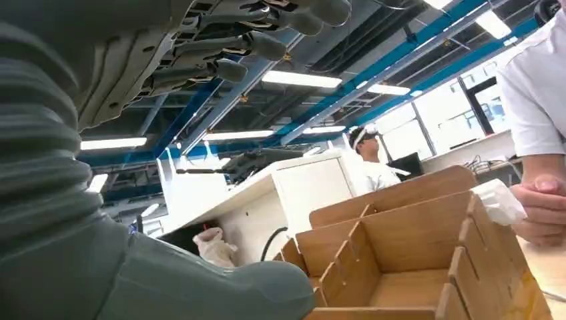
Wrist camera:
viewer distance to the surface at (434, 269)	22.2 centimetres
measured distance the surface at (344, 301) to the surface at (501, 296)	10.3 centimetres
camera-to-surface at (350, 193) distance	66.1 centimetres
